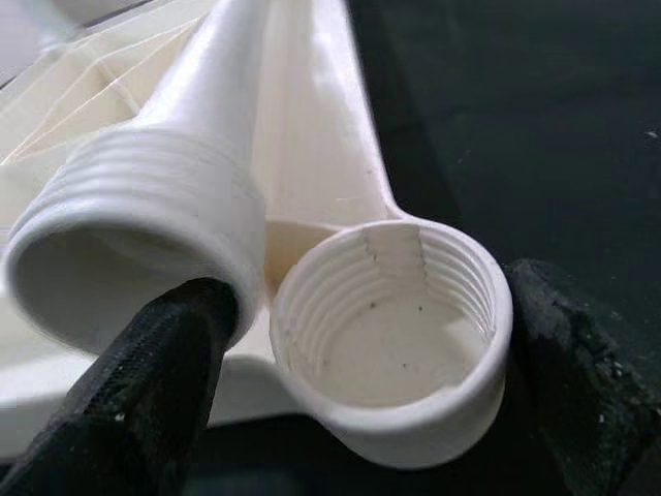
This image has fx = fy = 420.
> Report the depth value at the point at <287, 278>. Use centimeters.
9.9 cm
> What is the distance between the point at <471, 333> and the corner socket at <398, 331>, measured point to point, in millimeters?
22 mm
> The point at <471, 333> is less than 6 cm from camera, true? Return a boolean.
false
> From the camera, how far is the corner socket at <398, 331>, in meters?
0.123 m
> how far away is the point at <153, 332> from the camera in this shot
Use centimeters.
6.8 cm
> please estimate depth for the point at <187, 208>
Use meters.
0.078 m
